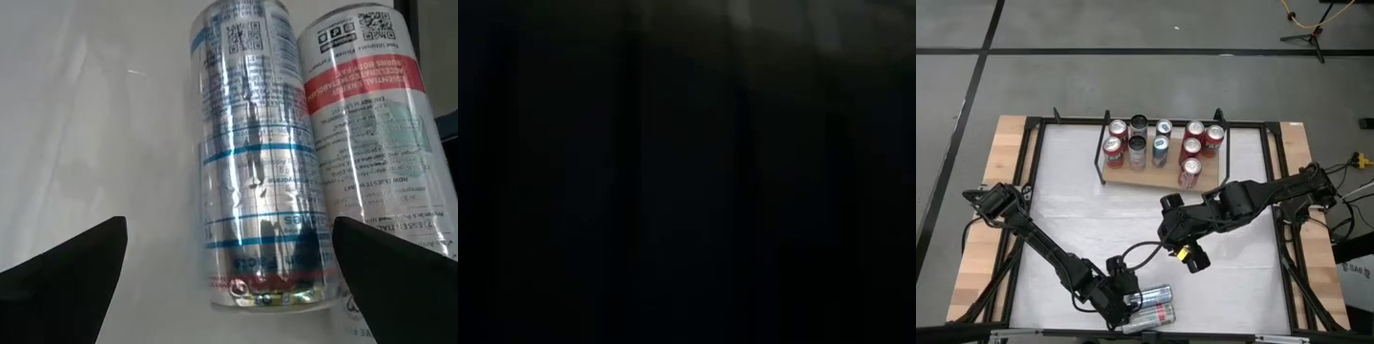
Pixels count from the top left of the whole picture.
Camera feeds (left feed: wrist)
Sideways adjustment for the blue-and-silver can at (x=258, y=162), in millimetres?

13 mm to the right.

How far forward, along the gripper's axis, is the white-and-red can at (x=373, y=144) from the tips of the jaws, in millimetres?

26 mm.

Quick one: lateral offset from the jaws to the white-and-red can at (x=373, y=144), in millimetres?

61 mm to the right.

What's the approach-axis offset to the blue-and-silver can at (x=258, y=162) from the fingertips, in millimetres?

19 mm.

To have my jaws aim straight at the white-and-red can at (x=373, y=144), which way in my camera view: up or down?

Up.

